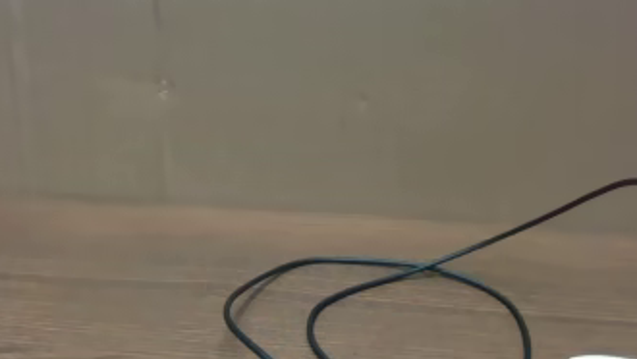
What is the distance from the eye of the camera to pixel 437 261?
1.761 feet

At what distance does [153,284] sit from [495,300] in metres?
0.27

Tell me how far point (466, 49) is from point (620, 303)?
10.06 inches

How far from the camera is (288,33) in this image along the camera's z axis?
22.99 inches

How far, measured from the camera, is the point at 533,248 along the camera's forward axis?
1.911 ft

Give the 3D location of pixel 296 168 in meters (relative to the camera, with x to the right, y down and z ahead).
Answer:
(-0.023, -0.010, 0.626)

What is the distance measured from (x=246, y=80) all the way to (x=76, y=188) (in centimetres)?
21.3

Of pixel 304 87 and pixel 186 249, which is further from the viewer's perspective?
pixel 304 87

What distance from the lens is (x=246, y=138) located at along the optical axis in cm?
61.7

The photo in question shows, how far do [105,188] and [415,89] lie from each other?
327 millimetres

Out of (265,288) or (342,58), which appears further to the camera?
(342,58)

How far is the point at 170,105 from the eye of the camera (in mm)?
609

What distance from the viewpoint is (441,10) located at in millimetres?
574

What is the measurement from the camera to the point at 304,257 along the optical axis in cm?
54.3

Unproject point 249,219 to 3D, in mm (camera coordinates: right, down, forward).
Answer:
(-68, 39, 612)

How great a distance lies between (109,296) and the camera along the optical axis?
46.6cm

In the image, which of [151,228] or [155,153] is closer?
[151,228]
